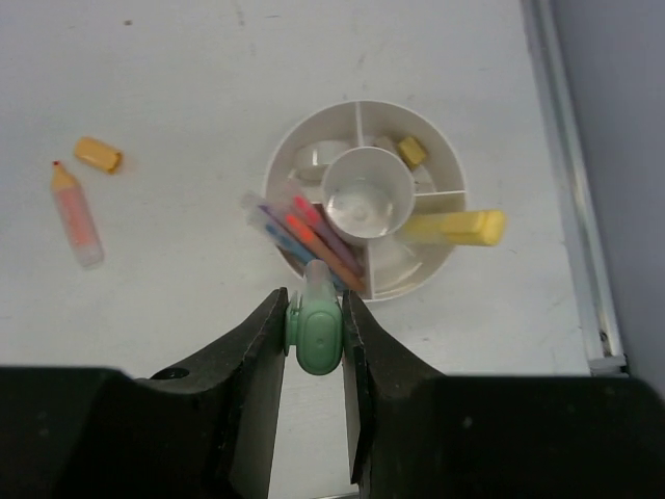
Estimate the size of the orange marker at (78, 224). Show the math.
Actual size ≈ 10.4 cm
Edge pixels: (56, 161), (92, 265)
Apparent size = √((92 − 56)² + (265 − 161)²) = 110 px
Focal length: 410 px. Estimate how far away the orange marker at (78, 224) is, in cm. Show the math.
Depth = focal length × actual size ÷ apparent size = 410 × 10.4 ÷ 110 = 38.8 cm
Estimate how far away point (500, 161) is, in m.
0.391
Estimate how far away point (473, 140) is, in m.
0.392
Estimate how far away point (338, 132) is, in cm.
32.1
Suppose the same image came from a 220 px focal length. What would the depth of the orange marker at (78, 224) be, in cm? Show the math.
Depth = focal length × actual size ÷ apparent size = 220 × 10.4 ÷ 110 = 20.8 cm
